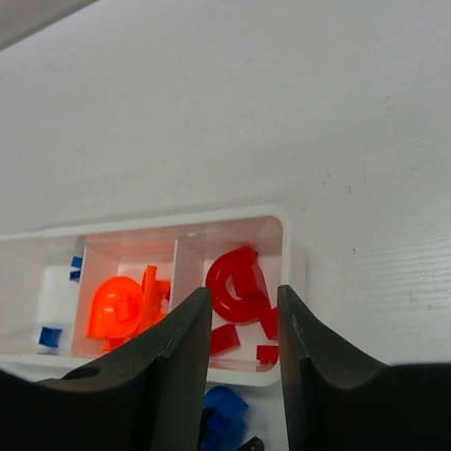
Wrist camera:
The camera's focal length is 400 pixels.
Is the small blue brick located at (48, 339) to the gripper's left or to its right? left
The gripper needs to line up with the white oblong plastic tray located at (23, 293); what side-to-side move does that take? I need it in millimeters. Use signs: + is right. -209
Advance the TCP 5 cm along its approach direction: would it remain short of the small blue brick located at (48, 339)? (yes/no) Yes
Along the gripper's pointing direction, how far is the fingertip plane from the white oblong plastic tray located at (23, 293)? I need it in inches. 4.7
